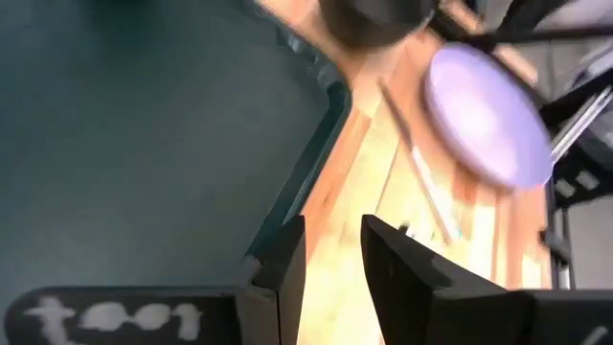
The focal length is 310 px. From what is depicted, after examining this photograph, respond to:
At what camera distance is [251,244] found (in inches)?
9.88

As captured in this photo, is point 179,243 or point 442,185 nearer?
point 179,243

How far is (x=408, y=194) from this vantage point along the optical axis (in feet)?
1.18

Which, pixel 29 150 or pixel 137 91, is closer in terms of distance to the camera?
pixel 29 150

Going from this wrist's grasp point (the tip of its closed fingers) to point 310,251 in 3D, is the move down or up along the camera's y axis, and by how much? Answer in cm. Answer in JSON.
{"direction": "down", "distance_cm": 4.8}

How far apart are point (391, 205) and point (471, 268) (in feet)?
0.40

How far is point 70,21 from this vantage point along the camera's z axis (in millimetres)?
267

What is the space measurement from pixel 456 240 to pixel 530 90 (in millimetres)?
439

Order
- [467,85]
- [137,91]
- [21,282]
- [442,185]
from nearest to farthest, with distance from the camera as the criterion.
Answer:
1. [21,282]
2. [137,91]
3. [442,185]
4. [467,85]

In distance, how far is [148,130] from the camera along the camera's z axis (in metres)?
0.26

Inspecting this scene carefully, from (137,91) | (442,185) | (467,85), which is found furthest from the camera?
(467,85)

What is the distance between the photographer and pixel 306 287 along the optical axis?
261mm

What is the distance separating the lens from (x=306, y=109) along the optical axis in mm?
342

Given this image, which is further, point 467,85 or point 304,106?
point 467,85

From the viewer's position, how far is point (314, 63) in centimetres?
37.0

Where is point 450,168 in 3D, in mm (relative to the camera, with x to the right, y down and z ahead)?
(190, -10, 414)

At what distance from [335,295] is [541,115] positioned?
58.0 centimetres

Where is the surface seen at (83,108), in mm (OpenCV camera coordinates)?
(-177, -53, 242)

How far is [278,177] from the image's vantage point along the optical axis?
0.950 feet

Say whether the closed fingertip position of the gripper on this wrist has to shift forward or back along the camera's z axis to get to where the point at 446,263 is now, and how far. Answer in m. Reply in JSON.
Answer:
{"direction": "back", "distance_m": 0.039}

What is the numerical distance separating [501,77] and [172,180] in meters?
0.56

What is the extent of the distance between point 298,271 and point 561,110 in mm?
697

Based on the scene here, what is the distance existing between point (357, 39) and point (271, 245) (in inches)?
14.53

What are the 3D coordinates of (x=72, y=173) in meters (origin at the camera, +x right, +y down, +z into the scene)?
(-0.169, -0.001, 0.219)

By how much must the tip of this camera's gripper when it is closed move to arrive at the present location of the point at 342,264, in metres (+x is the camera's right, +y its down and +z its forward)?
(0.021, 0.062, 0.175)

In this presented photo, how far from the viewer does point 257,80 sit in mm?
330

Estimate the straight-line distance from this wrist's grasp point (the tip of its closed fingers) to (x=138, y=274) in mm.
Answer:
169
